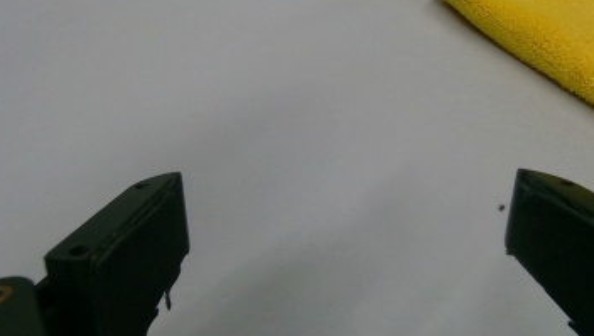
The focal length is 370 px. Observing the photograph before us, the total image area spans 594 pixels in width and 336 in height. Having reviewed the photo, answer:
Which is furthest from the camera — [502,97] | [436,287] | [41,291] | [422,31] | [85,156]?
[422,31]

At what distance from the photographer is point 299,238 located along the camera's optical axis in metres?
0.138

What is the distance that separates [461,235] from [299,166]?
2.76 inches

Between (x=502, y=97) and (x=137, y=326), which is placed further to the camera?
(x=502, y=97)

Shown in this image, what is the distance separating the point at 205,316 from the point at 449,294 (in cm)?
8.5

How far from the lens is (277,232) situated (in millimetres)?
140

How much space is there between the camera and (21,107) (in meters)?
0.175

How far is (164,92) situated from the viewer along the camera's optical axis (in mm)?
181

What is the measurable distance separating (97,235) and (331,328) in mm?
83

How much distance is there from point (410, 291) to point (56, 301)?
0.106m

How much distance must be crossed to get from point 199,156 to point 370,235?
79mm

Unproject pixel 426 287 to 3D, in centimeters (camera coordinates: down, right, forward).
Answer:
(4.2, 4.6, 12.8)

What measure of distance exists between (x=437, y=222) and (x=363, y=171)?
3.6 cm

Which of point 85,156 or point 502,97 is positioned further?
point 502,97

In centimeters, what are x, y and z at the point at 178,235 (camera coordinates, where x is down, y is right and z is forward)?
(1.6, -2.8, 8.8)

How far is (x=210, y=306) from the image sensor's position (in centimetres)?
12.5

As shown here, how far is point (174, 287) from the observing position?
0.128 meters

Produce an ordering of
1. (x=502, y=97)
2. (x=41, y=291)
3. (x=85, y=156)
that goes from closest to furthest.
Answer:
(x=41, y=291) → (x=85, y=156) → (x=502, y=97)

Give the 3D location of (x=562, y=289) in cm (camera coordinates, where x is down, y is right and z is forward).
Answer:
(2.6, 5.6, 7.5)

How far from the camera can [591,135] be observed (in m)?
0.167

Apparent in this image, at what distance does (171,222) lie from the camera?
0.085 meters

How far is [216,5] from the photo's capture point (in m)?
0.222

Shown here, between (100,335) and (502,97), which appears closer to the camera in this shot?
(100,335)
